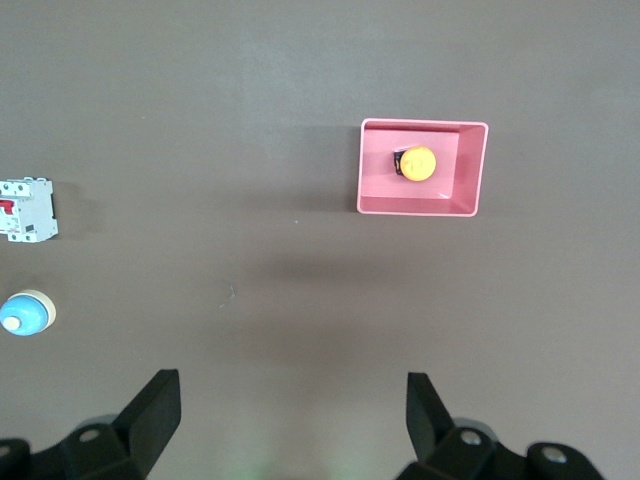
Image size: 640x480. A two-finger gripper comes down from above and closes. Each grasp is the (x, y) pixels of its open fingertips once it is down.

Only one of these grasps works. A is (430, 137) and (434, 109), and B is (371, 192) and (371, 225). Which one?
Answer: A

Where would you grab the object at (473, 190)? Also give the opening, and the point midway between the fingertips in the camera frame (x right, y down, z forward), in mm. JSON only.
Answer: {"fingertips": [[409, 218], [411, 197]], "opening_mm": 28, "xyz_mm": [113, -43, 497]}

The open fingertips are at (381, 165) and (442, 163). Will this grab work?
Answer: Yes

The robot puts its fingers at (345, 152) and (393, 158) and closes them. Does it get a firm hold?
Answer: No

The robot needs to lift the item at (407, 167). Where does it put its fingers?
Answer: [[404, 186], [420, 136]]

